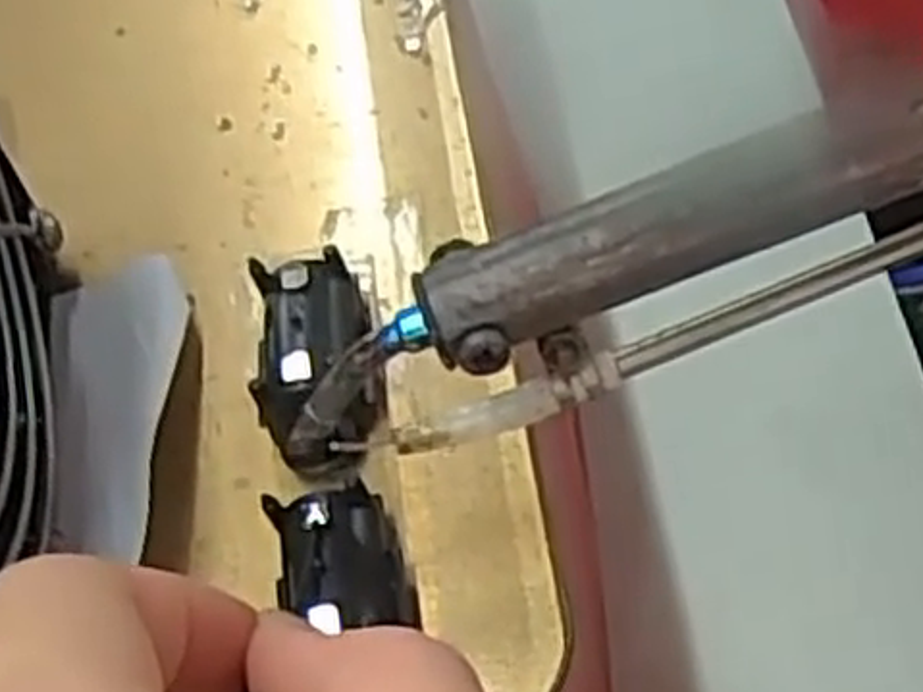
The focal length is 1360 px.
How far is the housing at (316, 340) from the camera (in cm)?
21.0
